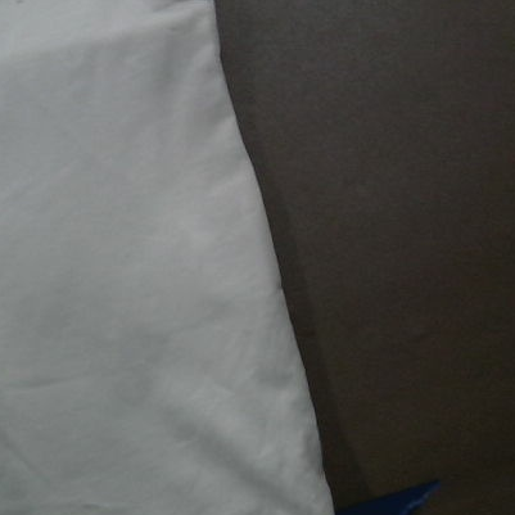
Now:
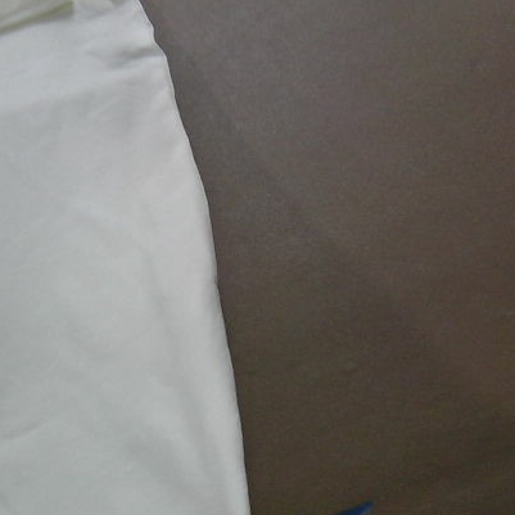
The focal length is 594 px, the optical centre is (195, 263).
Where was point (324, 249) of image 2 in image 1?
[395, 202]
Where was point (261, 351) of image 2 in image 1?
[320, 310]
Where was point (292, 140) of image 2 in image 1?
[364, 81]
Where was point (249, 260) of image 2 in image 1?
[311, 211]
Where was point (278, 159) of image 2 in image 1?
[347, 102]
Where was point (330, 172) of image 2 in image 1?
[406, 117]
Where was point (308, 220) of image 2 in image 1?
[379, 169]
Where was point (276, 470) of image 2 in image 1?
[331, 440]
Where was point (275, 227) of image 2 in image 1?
[341, 176]
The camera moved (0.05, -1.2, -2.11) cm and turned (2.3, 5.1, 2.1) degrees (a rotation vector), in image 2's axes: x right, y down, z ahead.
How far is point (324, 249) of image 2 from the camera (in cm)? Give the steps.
Same point in image 1: (395, 202)
Lens distortion: small
Without the rotation = (395, 202) rotated by (-2.3, -5.1, -2.1) degrees = (335, 221)
Parallax in y = 221 − 249 = -28 px
Pixels from centre = 221 − 263 = -42 px
Depth = (focal length × move down − pixels from centre × move ahead) ÷ parallax = (594 × (-1.2) − (-42) × (-2.11)) ÷ (-28) = (-712.8 − 88.62) ÷ (-28) = -801.42 ÷ (-28) = 28.6 cm
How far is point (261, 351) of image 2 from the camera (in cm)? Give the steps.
Same point in image 1: (320, 310)
Lens distortion: small
Without the rotation = (320, 310) rotated by (-2.3, -5.1, -2.1) degrees = (268, 330)
Parallax in y = 330 − 351 = -21 px
Pixels from centre = 330 − 263 = 67 px
Depth = (focal length × move down − pixels from centre × move ahead) ÷ parallax = (594 × (-1.2) − 67 × (-2.11)) ÷ (-21) = (-712.8 − (-141.37)) ÷ (-21) = -571.43 ÷ (-21) = 27.2 cm
